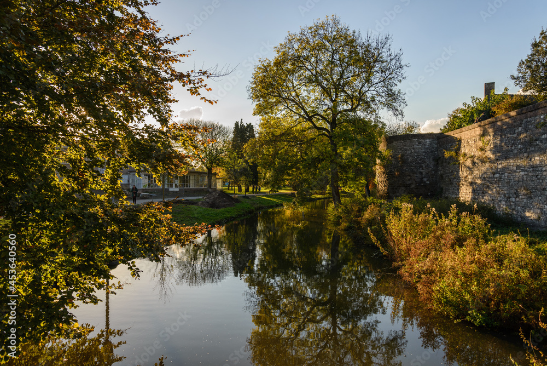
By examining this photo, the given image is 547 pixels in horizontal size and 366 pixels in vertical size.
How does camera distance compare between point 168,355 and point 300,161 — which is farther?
point 300,161

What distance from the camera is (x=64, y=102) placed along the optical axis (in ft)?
11.6

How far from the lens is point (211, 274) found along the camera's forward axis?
10797 millimetres

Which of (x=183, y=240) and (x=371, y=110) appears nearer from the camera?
(x=183, y=240)

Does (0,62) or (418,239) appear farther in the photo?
(418,239)

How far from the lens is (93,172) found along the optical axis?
14.7 ft

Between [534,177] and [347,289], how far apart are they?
8692 mm

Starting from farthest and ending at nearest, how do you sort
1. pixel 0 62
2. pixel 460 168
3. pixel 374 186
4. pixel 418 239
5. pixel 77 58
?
pixel 374 186, pixel 460 168, pixel 418 239, pixel 77 58, pixel 0 62

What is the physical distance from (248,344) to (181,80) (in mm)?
5473

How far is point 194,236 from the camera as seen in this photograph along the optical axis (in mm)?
5430

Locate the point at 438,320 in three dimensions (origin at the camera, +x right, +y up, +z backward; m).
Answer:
(3.92, -3.25, -6.94)

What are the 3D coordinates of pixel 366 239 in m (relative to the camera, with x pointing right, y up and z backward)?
(4.55, -2.76, -14.27)

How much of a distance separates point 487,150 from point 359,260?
838 cm

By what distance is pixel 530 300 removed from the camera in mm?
5762

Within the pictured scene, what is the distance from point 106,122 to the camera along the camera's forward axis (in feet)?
13.9

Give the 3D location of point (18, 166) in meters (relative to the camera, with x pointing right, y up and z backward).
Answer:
(-2.97, 0.19, -3.40)

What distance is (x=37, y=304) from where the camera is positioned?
337 centimetres

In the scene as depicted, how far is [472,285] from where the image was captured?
6.21 metres

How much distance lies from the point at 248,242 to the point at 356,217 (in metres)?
6.58

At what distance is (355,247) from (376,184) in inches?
485

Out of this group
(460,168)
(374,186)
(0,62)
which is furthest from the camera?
(374,186)

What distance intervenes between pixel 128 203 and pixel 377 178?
69.9ft

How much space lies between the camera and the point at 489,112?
1602cm
